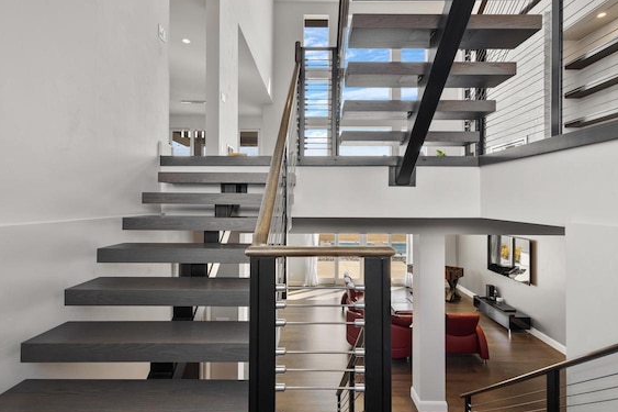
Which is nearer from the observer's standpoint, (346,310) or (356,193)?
(356,193)

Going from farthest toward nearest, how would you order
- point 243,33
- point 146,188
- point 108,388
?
point 243,33 > point 146,188 > point 108,388

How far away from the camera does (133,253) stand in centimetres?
253

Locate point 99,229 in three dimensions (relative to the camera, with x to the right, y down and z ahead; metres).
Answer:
(-1.34, 0.15, 2.61)

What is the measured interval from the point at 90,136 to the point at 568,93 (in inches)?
212

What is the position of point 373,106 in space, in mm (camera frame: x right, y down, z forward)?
(477, -735, 2992)

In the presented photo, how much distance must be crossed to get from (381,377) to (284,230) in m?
1.38

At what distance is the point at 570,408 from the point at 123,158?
3.24 meters

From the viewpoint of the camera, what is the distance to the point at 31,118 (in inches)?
80.5

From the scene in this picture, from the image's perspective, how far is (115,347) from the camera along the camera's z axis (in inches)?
72.3

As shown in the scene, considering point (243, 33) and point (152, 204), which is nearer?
point (152, 204)

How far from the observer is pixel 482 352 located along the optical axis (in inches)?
248

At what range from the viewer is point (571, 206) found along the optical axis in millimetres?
2341

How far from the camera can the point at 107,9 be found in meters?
2.78

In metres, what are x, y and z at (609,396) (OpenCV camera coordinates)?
(1.46, 0.92, 1.96)

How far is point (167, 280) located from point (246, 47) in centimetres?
518

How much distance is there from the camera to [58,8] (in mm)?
2284

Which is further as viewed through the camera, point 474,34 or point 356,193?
point 356,193

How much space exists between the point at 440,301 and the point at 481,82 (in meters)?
2.73

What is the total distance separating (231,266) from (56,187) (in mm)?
3662

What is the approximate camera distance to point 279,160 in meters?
1.84

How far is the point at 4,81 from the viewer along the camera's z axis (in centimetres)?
188

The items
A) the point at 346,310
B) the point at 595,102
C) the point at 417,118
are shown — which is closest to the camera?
the point at 417,118
